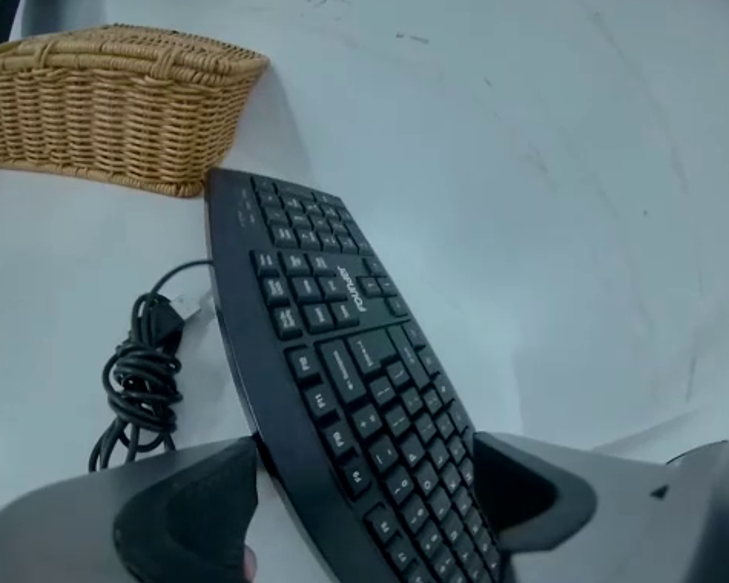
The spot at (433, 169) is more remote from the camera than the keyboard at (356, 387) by 9.7 cm.
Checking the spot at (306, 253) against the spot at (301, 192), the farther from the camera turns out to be the spot at (301, 192).
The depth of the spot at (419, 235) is 25.2 cm.
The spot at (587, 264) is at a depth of 20.7 cm.
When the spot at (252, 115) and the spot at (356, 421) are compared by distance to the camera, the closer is the spot at (356, 421).
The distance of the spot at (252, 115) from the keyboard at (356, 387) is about 28.6 cm.
